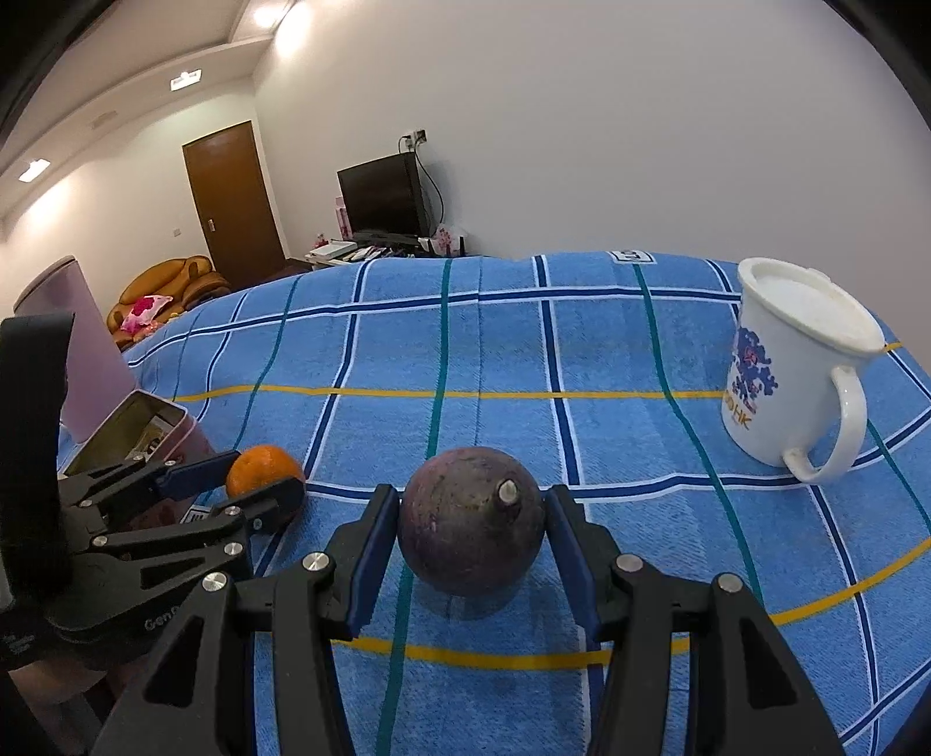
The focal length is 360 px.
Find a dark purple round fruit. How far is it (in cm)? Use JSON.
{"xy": [470, 523], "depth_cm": 9.5}
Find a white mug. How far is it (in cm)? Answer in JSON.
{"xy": [771, 400], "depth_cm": 13.5}
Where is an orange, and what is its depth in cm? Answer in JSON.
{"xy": [260, 466], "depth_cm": 15.9}
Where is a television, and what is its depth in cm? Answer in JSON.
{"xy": [383, 195], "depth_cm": 161.8}
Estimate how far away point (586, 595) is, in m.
0.07
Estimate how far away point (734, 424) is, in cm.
17.1
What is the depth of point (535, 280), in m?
0.25
